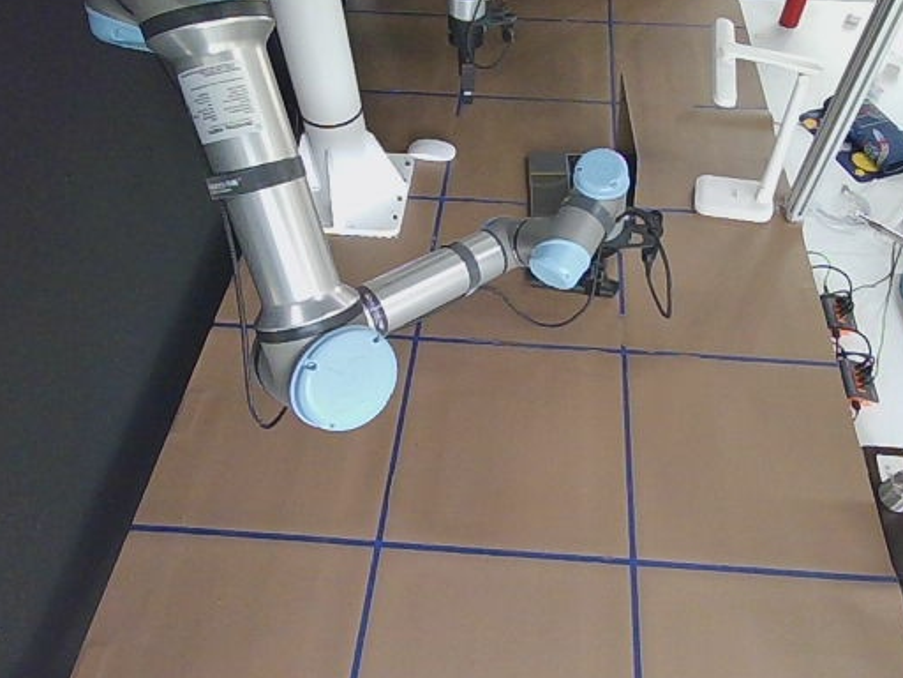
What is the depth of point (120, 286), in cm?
110.8
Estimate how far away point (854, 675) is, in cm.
91.7
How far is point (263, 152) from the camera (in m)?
0.612
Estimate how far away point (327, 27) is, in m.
1.124
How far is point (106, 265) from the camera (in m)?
1.056
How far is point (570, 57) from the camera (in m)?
1.821
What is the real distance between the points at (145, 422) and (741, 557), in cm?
109.2
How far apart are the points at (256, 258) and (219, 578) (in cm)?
58.8
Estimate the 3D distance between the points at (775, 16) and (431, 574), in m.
2.118
